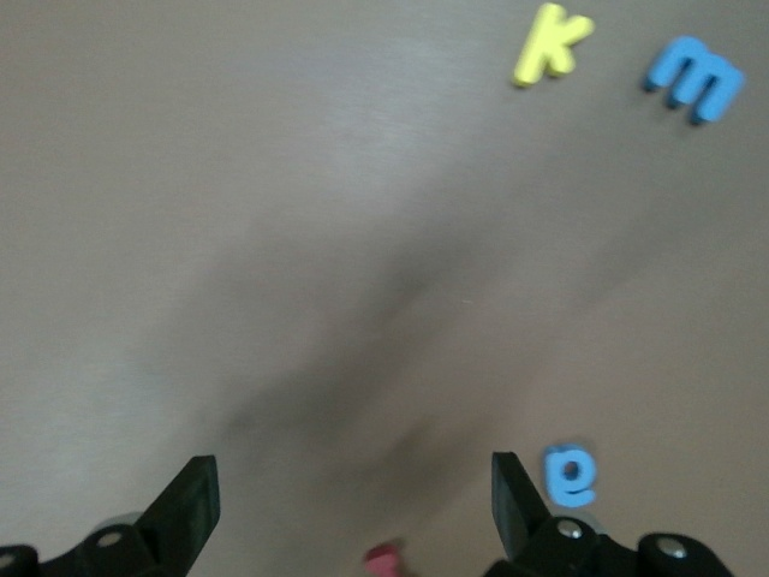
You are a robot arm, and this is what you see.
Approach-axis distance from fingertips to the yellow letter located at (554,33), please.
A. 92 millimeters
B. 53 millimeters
B. 53 millimeters

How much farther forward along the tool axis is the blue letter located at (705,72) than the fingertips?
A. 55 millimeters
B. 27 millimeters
A. 55 millimeters

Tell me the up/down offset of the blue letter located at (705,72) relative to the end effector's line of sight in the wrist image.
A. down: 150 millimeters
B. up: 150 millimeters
B. up: 150 millimeters

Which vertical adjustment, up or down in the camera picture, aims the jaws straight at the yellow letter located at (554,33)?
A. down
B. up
B. up

